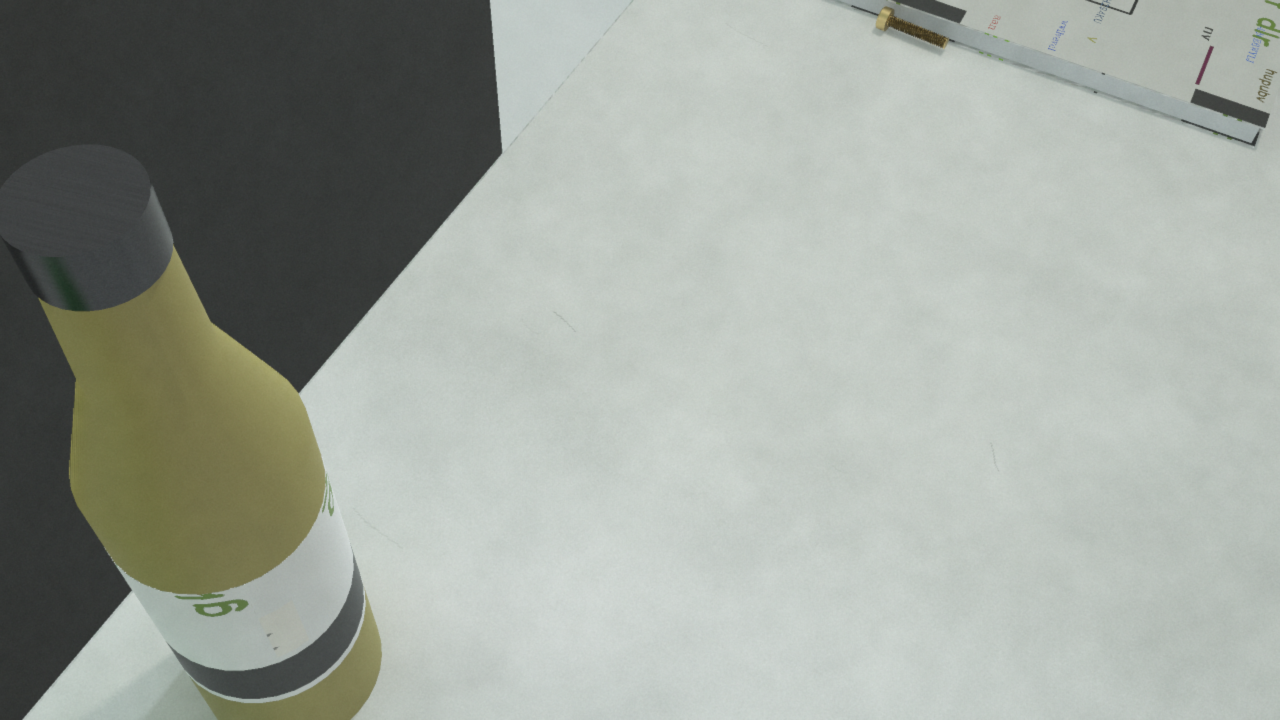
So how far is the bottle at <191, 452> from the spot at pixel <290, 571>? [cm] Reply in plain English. The straight-line distance between the bottle at <191, 452> and the spot at pixel <290, 571> is 5.8 cm.
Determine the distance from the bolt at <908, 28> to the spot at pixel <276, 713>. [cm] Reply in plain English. The vector from the bolt at <908, 28> to the spot at pixel <276, 713> has a length of 42.9 cm.
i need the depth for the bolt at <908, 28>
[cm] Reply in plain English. The bolt at <908, 28> has a depth from the camera of 63.4 cm.
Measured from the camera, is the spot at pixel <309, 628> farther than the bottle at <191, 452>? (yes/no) yes
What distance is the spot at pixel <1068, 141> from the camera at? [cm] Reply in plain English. The spot at pixel <1068, 141> lies at roughly 60.2 cm from the camera.
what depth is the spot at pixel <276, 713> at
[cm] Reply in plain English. The camera sees the spot at pixel <276, 713> at a depth of 40.5 cm.
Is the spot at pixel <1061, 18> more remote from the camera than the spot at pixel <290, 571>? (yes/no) yes
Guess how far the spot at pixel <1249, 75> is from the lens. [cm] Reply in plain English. Measured from the camera, the spot at pixel <1249, 75> is 61.3 cm away.
